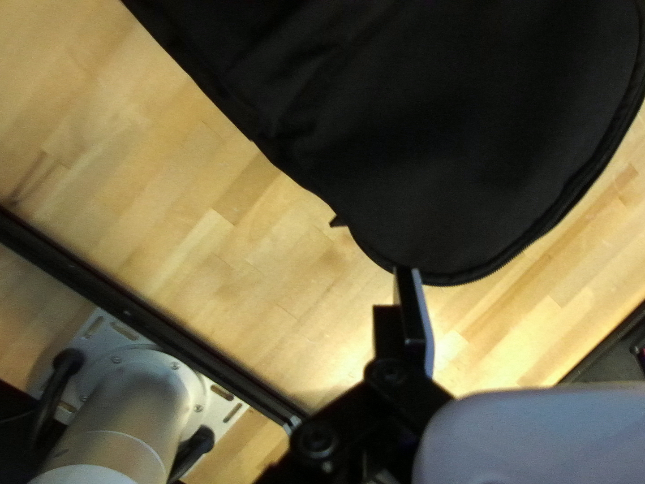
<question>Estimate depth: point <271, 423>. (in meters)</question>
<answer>Estimated at 0.534 m.</answer>
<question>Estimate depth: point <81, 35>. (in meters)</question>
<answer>Estimated at 0.411 m.</answer>
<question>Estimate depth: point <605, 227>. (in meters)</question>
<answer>Estimated at 0.494 m.</answer>
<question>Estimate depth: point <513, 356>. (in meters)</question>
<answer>Estimated at 0.532 m.</answer>
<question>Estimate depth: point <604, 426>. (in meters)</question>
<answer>Estimated at 0.070 m.</answer>
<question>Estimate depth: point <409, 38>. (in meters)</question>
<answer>Estimated at 0.377 m.</answer>
